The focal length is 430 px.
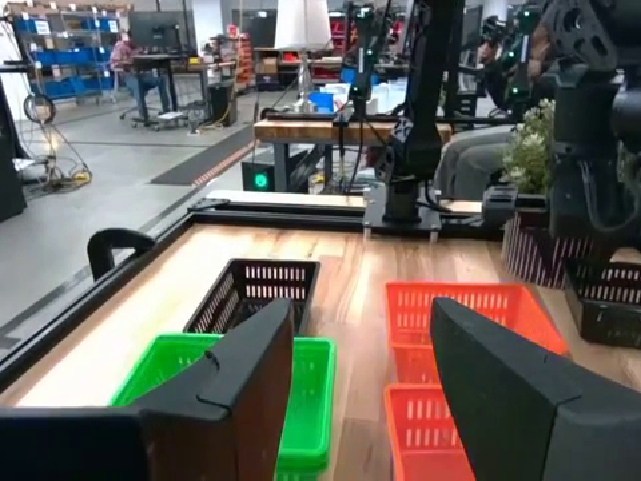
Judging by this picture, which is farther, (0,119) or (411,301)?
(0,119)

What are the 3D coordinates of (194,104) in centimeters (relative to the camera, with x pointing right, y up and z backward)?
(-157.4, 169.2, -543.4)

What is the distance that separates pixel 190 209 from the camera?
0.801 metres

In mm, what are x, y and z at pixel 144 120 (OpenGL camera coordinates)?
(-2174, 1480, -5392)

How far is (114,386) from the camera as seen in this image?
0.411m

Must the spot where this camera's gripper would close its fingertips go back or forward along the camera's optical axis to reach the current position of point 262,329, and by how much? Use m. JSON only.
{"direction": "back", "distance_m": 0.025}

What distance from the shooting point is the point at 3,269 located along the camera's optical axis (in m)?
2.380

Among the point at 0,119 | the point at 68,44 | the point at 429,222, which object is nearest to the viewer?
the point at 429,222

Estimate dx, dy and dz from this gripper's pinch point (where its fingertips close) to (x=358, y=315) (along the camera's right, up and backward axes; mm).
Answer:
(33, -69, -402)

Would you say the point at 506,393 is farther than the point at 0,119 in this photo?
No

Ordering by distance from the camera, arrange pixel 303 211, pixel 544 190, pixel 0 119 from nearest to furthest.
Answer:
pixel 544 190, pixel 303 211, pixel 0 119

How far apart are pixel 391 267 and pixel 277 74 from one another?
16.156ft

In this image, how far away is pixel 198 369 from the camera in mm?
68

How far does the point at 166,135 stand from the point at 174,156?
1057 mm

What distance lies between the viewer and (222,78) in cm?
508.4

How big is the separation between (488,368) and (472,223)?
2.151ft

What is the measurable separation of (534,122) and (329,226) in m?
0.350

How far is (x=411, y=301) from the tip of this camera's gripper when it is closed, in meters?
0.374

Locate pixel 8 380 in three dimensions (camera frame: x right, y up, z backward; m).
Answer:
(-0.300, -0.134, -0.416)

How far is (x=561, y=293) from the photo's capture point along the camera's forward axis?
0.546 m

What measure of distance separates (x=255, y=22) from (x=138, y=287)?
4.857 meters

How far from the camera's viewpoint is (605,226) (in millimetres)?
404

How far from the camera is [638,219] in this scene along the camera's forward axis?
0.394m

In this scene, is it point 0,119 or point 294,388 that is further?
point 0,119

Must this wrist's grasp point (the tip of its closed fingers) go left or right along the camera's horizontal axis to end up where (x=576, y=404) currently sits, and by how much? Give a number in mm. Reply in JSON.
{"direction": "right", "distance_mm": 22}

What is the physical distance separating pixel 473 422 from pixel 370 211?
0.676 meters

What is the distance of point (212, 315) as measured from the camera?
1.550 feet
